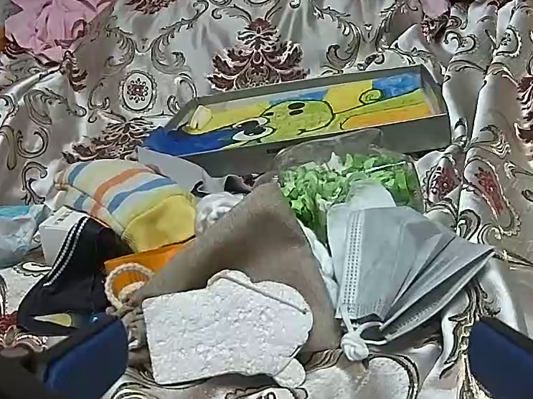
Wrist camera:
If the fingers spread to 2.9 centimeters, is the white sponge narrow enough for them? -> No
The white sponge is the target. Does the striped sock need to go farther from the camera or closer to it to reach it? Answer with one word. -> Closer
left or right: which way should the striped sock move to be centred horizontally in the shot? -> Right
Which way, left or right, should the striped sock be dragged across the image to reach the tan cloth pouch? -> Right
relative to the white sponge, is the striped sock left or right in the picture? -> Left
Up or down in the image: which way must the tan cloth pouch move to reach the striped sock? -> Up
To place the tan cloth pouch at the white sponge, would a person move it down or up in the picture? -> Down
